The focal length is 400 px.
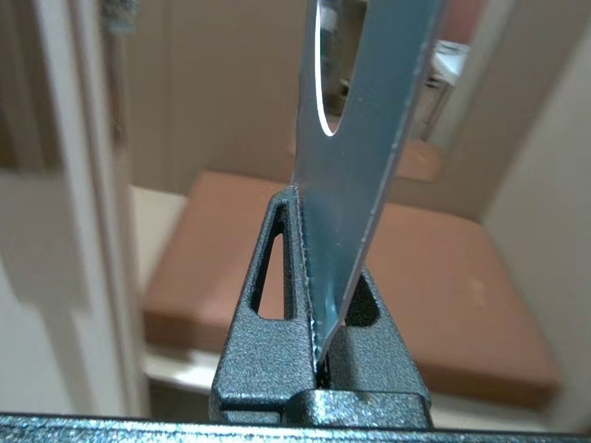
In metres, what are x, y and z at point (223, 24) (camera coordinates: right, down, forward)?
(-0.140, -0.384, 0.761)

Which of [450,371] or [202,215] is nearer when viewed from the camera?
[450,371]

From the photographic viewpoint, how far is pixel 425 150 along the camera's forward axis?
99.3cm

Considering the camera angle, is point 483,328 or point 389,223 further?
point 389,223

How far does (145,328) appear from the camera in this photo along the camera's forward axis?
2.074ft

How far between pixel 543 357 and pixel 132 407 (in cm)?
66.2

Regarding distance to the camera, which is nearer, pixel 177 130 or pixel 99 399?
pixel 99 399

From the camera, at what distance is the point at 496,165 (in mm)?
933

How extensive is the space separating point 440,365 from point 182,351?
421mm

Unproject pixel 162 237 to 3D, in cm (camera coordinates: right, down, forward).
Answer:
(-30.1, 3.5, 87.2)

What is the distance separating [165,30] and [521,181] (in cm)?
80.3

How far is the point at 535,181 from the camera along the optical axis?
83.7 cm

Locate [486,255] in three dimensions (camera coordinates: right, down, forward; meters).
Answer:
(0.413, 0.073, 0.901)

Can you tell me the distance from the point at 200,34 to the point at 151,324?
0.561 meters

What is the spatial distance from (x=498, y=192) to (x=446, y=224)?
0.138 meters

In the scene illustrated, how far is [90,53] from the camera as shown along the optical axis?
0.249 meters

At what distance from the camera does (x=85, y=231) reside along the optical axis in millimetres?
331

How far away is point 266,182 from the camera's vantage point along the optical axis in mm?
946

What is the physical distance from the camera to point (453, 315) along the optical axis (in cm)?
73.0

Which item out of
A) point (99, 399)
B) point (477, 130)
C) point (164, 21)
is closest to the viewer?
point (99, 399)

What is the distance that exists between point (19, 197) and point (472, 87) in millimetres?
839

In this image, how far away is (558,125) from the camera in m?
0.803

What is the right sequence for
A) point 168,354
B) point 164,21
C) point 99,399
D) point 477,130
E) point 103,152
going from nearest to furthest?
1. point 103,152
2. point 99,399
3. point 168,354
4. point 164,21
5. point 477,130
